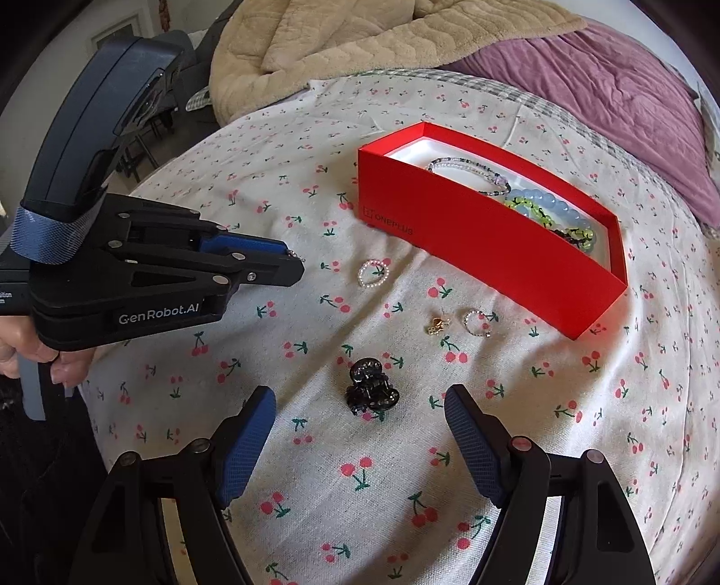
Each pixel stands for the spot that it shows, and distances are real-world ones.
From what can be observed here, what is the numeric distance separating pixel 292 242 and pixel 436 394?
136 millimetres

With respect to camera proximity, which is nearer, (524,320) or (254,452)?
(254,452)

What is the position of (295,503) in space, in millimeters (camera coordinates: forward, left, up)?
(103, 30, -85)

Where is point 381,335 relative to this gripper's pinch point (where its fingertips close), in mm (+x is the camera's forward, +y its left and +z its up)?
(22, -10, 26)

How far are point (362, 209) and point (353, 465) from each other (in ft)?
0.530

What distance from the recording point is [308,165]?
0.752ft

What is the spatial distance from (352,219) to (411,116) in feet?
0.735

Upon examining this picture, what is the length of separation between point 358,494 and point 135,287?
0.397ft

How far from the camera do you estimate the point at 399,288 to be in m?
0.165

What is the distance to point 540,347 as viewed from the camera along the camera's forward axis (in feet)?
0.453

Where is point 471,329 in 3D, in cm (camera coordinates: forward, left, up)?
(15.1, -6.4, -0.7)

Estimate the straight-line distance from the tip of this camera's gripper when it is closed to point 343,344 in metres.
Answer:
0.029

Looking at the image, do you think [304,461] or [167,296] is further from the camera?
[304,461]

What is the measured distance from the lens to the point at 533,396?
12.3 cm

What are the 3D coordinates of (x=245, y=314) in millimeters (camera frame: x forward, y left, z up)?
(158, 69, 1)

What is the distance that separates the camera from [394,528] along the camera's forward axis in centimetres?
9.7

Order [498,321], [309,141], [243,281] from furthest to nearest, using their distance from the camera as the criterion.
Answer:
[309,141], [498,321], [243,281]

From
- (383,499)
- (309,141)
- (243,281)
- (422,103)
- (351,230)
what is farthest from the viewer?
(422,103)

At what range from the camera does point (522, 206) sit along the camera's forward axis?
0.454 feet

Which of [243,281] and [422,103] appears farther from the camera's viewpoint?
[422,103]

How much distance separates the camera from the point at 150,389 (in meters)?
0.133

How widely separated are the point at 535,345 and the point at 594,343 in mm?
45

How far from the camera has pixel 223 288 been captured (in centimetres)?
9.8

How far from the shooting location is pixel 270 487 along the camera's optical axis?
0.106 meters

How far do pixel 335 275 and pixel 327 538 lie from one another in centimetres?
14.9

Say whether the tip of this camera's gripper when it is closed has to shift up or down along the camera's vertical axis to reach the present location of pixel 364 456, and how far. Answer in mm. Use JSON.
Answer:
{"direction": "down", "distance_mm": 27}

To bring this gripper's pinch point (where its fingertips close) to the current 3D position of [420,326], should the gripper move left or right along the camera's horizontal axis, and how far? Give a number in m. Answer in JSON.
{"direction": "right", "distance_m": 0.033}
